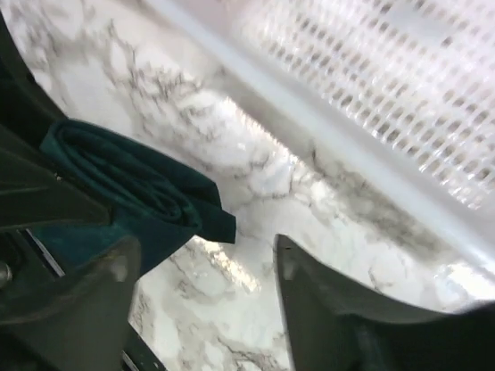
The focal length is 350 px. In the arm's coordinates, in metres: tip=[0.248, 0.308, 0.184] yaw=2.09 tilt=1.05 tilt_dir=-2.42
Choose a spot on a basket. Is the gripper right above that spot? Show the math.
Basket: at (384, 70)
Spot straight below the gripper: (280, 245)
Gap right in the picture: about 0.094 m
Gap up in the picture: about 0.143 m
Picture right, in the arm's axes = (cos(yaw), sin(yaw)) = (cos(2.09), sin(2.09)) = (-0.496, 0.868)
Picture up, in the arm's axes = (-sin(yaw), cos(yaw)) = (-0.868, -0.496)
Move = gap right * picture right + gap up * picture up = 0.094 * (-0.496, 0.868) + 0.143 * (-0.868, -0.496) = (-0.171, 0.011) m
Target = tip + move = (0.248, 0.308) + (-0.171, 0.011) = (0.077, 0.319) m
Distance to move = sqrt((-0.171)^2 + 0.011^2) = 0.171 m
Lined up (within 0.02 m)? 0.171 >= 0.02, so no
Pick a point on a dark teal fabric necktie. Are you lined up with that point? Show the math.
Dark teal fabric necktie: at (167, 204)
Spot straight below the gripper: (280, 245)
Gap right in the picture: about -0.043 m
Gap up in the picture: about 0.025 m
Picture right, in the arm's axes = (cos(yaw), sin(yaw)) = (cos(2.09), sin(2.09)) = (-0.496, 0.868)
Picture up, in the arm's axes = (-sin(yaw), cos(yaw)) = (-0.868, -0.496)
Move = gap right * picture right + gap up * picture up = -0.043 * (-0.496, 0.868) + 0.025 * (-0.868, -0.496) = (0.000, -0.050) m
Target = tip + move = (0.248, 0.308) + (0.000, -0.050) = (0.248, 0.258) m
Distance to move = sqrt(0.000^2 + (-0.050)^2) = 0.050 m
Lined up (within 0.02 m)? 0.050 >= 0.02, so no
